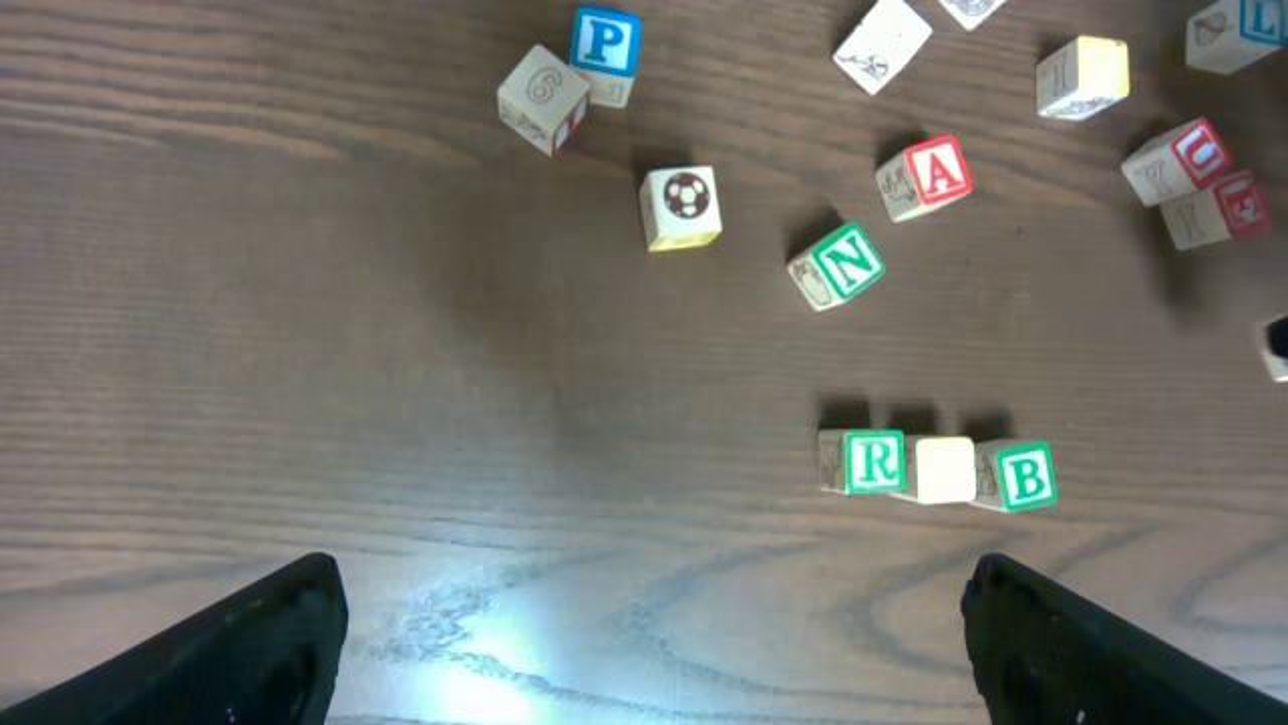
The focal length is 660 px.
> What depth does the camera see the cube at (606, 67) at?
about 29.4 cm
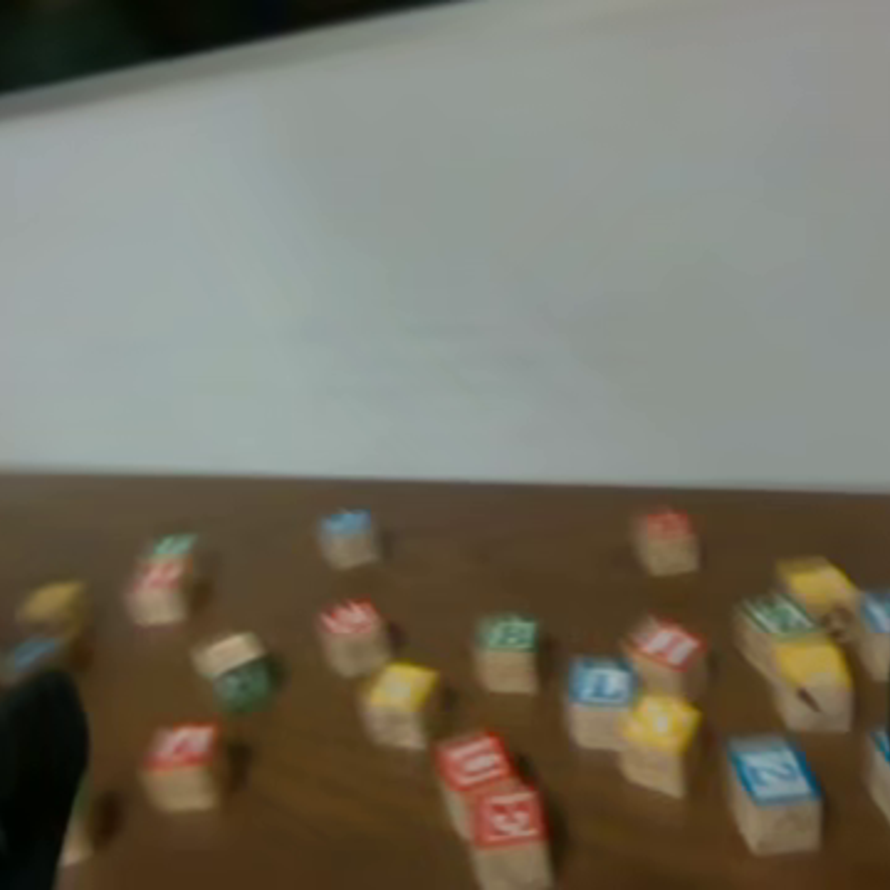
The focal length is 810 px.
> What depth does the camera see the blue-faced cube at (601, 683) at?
about 40.1 cm
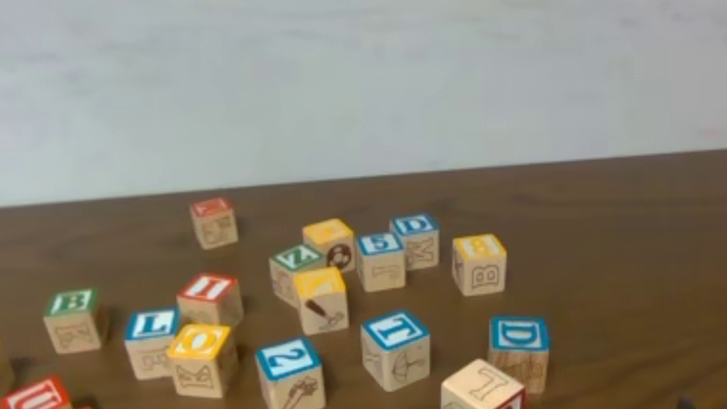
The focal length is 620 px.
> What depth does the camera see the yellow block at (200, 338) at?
about 35.4 cm
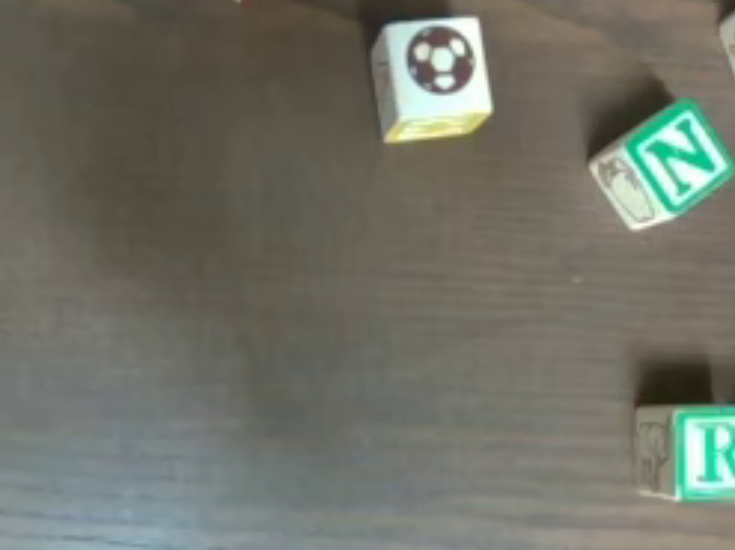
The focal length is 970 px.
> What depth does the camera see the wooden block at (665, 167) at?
about 30.5 cm
